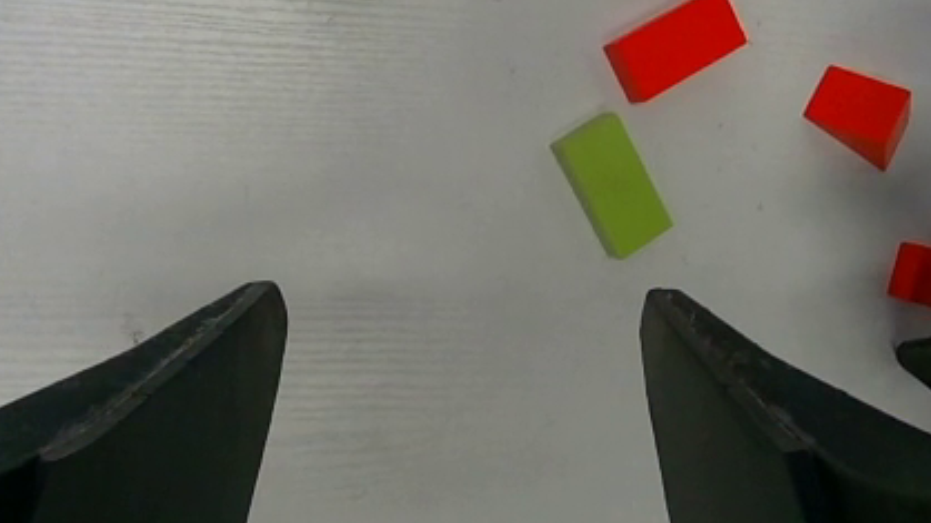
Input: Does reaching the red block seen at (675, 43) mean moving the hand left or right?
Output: Confirmed: right.
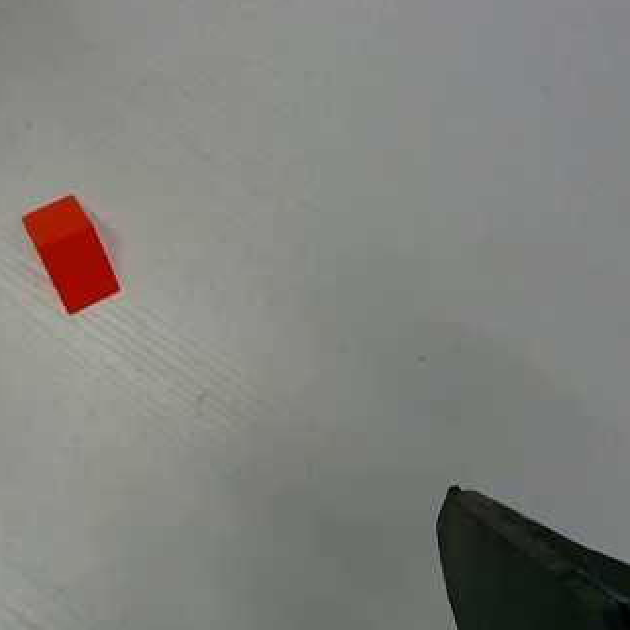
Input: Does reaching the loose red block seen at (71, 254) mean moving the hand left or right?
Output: Confirmed: left.
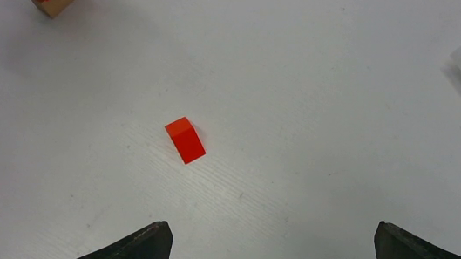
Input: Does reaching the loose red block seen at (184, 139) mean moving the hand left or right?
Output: Confirmed: left.
